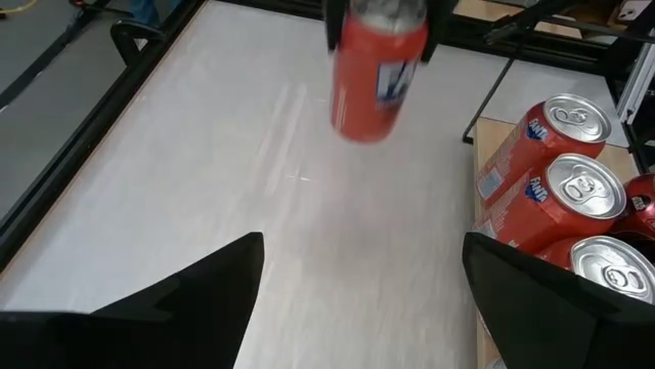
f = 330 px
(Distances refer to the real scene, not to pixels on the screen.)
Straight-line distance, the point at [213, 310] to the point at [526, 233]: 9.8 inches.
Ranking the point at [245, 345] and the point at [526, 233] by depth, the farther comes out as the point at [245, 345].
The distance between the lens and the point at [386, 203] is 15.9 inches.
